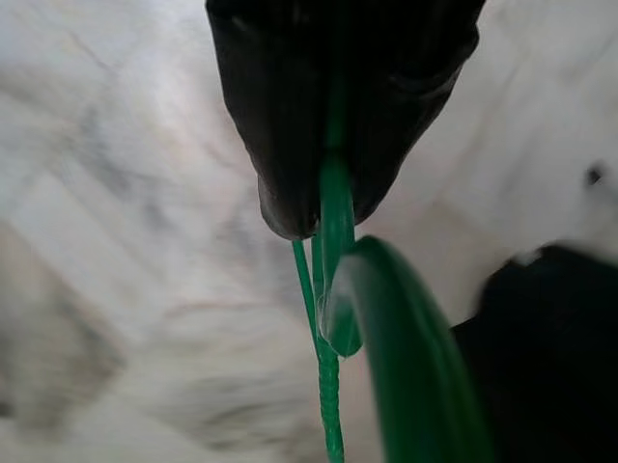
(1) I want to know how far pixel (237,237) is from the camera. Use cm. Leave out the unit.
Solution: 64.2
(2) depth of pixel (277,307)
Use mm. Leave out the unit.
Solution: 694
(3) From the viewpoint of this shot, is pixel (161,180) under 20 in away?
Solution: No.
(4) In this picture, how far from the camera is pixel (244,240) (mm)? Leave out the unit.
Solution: 644
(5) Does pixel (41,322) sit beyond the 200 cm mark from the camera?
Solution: No.
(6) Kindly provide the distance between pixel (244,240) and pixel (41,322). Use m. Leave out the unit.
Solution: 0.477
